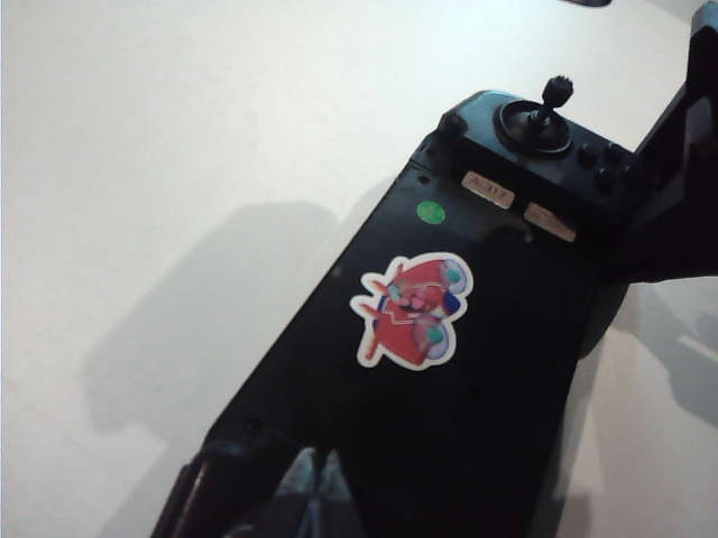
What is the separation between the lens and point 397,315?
144 millimetres

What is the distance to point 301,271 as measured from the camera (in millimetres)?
183

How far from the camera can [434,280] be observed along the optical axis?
0.153 m

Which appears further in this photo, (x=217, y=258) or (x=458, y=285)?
(x=217, y=258)

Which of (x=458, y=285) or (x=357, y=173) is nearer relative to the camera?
(x=458, y=285)

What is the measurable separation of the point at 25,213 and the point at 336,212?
10.5 centimetres

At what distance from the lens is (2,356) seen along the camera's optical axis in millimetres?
143

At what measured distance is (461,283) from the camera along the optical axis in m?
0.155

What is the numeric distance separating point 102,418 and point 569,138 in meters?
0.179

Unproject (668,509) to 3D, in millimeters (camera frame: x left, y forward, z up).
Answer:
(-102, 174, -82)

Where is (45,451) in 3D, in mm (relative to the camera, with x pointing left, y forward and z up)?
(85, 134, -48)

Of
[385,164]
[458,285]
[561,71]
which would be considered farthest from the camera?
[561,71]

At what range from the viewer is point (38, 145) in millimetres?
180

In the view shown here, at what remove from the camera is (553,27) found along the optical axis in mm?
320

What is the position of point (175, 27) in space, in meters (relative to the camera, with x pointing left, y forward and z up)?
(0.086, 0.229, 0.109)

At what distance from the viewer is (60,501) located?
129 mm

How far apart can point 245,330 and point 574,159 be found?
13.1 cm

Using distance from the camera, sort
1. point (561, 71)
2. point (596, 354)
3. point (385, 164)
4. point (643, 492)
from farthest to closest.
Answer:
point (561, 71) > point (385, 164) > point (596, 354) > point (643, 492)

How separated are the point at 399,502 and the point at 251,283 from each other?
9.1 cm

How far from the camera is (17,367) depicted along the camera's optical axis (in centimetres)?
14.3

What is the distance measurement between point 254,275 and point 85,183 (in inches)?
2.62

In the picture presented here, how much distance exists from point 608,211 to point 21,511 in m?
0.193

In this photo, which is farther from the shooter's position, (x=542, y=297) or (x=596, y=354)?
(x=596, y=354)
